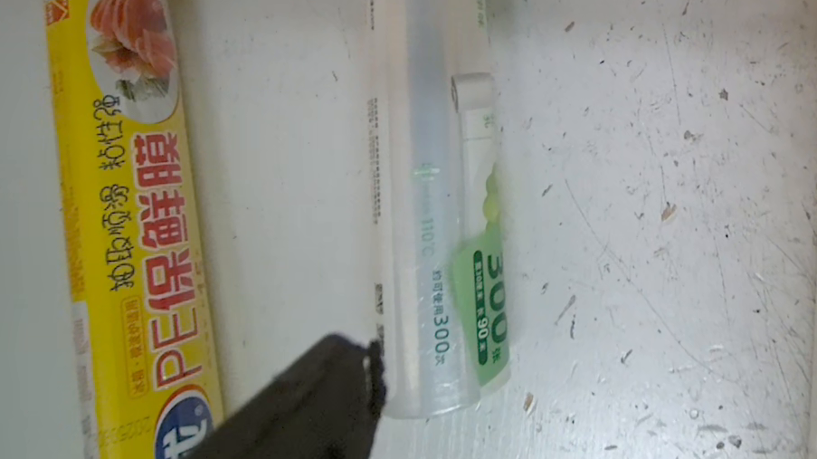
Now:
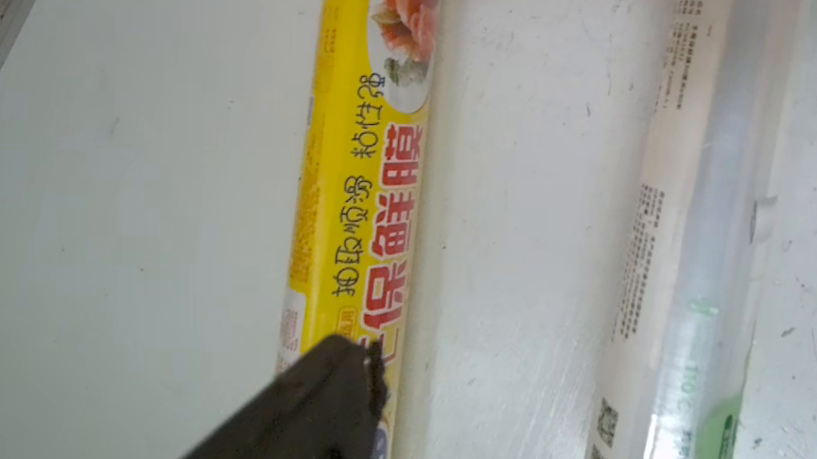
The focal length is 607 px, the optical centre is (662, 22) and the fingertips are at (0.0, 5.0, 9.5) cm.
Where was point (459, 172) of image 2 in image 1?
[231, 169]
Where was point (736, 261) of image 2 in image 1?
[448, 128]
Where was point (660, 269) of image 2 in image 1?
[387, 157]
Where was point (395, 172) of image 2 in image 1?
[152, 174]
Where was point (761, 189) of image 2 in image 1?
[458, 67]
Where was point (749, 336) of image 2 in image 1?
[484, 188]
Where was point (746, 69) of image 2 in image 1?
out of view
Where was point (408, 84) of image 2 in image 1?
[147, 98]
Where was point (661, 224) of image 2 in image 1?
[380, 122]
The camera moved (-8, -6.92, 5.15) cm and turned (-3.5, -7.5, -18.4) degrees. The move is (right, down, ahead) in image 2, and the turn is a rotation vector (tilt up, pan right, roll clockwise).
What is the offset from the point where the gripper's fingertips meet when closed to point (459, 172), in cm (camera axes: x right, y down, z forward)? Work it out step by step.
Same point in image 1: (231, 169)
Lens distortion: small
With the camera's turn undone = (231, 169) rotated by (3.5, 7.5, 18.4) degrees = (326, 2)
Shift in y = 2 − 172 = -170 px
Pixels from centre = 2 − 22 = -20 px
Depth = (focal length × move down − pixels from centre × move ahead) ÷ shift = (607 × (-6.92) − (-20) × 5.15) ÷ (-170) = (-4200.44 − (-103)) ÷ (-170) = -4097.44 ÷ (-170) = 24.1 cm
Right of the camera ≈ -8.1 cm
Down from the camera ≈ 5.6 cm
Offset = (right, down, depth) − fingertips = (-8.1, 5.6, 24.1) − (0.0, 5.0, 9.5) = (-8.1, 0.6, 14.6) cm
Would the fingertips close on that exact spot? no
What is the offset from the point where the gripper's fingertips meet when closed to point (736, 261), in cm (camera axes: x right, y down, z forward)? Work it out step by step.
Same point in image 1: (448, 128)
Lens distortion: small
With the camera's turn undone = (448, 128) rotated by (3.5, 7.5, 18.4) degrees = (518, 30)
Shift in y = 30 − 261 = -231 px
Pixels from centre = 30 − 22 = 8 px
Depth = (focal length × move down − pixels from centre × move ahead) ÷ shift = (607 × (-6.92) − 8 × 5.15) ÷ (-231) = (-4200.44 − 41.2) ÷ (-231) = -4241.64 ÷ (-231) = 18.4 cm
Right of the camera ≈ 2.3 cm
Down from the camera ≈ 6.8 cm
Offset = (right, down, depth) − fingertips = (2.3, 6.8, 18.4) − (0.0, 5.0, 9.5) = (2.3, 1.8, 8.9) cm
Would the fingertips close on that exact spot? no
